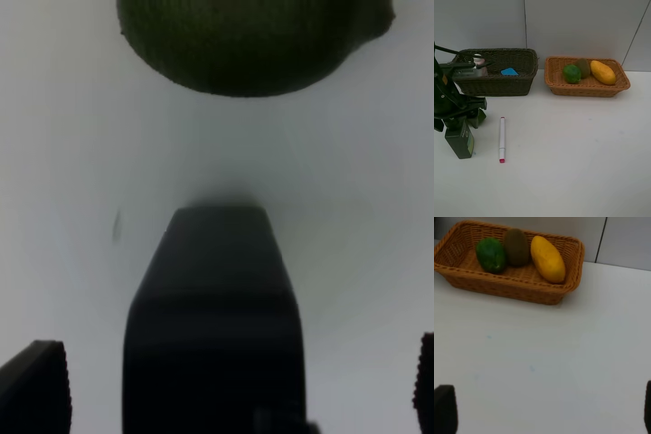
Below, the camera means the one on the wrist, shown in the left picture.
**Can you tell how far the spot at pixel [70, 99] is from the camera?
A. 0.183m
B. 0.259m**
A

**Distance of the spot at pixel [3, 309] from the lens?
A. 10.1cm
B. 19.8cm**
B

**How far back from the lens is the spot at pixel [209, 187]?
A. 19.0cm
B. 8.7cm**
A

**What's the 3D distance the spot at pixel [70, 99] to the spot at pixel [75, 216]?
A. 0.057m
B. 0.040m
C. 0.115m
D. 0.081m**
B

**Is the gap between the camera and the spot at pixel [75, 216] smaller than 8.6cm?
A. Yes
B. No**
B

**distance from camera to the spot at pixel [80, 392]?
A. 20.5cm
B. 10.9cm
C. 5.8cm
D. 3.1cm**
A

